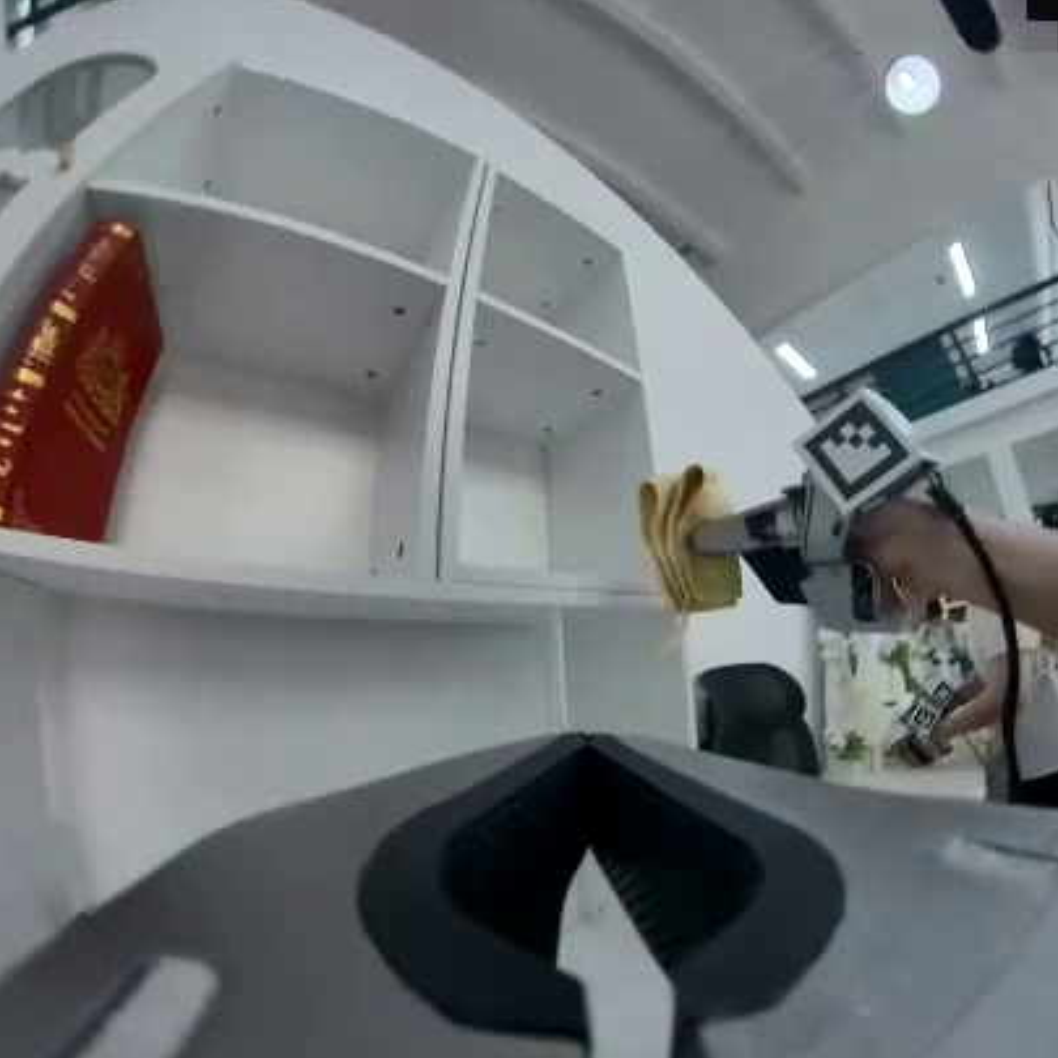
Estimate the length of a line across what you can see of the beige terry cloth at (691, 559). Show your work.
Physical size: about 12.2 cm
Opposite edges: (681, 475), (698, 610)
Size in pixels = sqrt((698 - 681)^2 + (610 - 475)^2) = 136 px
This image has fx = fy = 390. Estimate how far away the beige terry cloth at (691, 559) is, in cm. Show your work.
Depth = focal length * physical size / size in pixels = 390 * 12.2 / 136 = 35.0 cm
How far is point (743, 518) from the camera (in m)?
0.303
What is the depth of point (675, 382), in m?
1.056
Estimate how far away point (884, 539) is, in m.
0.240
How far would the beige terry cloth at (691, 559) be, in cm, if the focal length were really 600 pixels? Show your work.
Depth = focal length * physical size / size in pixels = 600 * 12.2 / 136 = 53.8 cm
